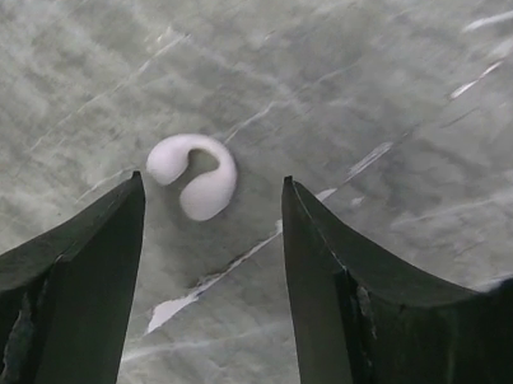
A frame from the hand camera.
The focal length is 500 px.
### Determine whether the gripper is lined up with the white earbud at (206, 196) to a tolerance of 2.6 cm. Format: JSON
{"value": true}

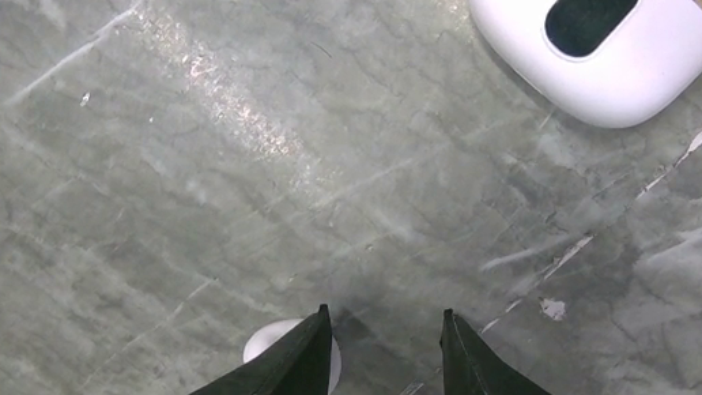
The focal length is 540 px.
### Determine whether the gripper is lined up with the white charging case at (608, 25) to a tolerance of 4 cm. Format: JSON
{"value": false}

